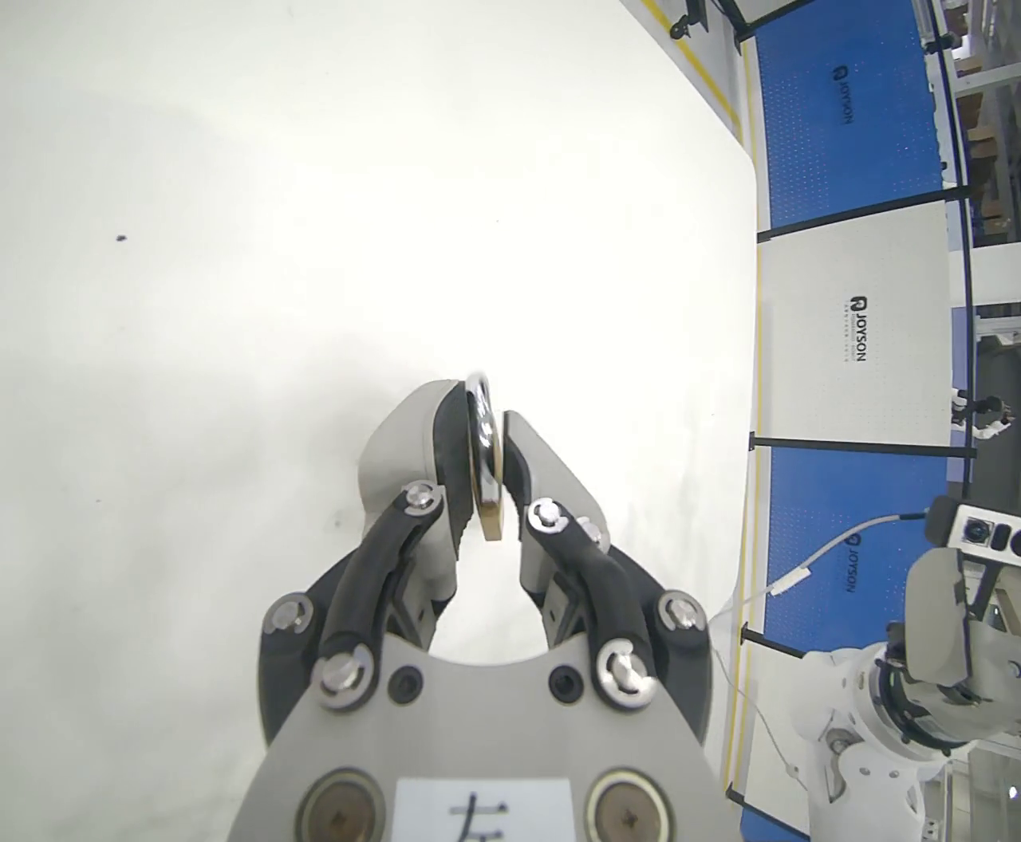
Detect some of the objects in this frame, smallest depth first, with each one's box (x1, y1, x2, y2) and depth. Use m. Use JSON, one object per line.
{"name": "blue partition panel", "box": [756, 0, 943, 227], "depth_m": 2.030}
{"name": "white partition panel", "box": [757, 203, 951, 445], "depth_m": 2.163}
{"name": "blue partition panel", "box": [764, 448, 947, 651], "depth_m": 2.326}
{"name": "white partition panel", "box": [743, 643, 810, 833], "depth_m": 2.708}

